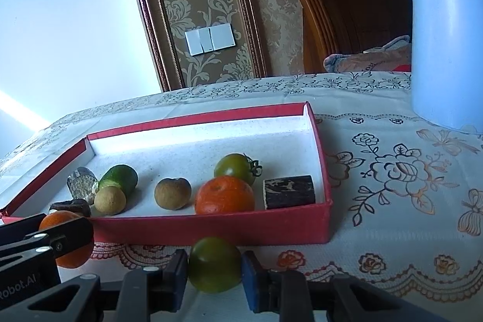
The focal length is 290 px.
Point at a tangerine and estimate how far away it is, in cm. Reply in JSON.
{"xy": [225, 193], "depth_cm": 19.7}
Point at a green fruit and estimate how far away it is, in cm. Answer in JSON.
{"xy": [214, 265], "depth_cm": 13.1}
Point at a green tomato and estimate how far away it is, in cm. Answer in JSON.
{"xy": [236, 165], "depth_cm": 23.0}
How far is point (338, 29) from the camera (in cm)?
101.6
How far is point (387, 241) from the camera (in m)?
0.164
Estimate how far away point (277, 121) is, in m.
0.325
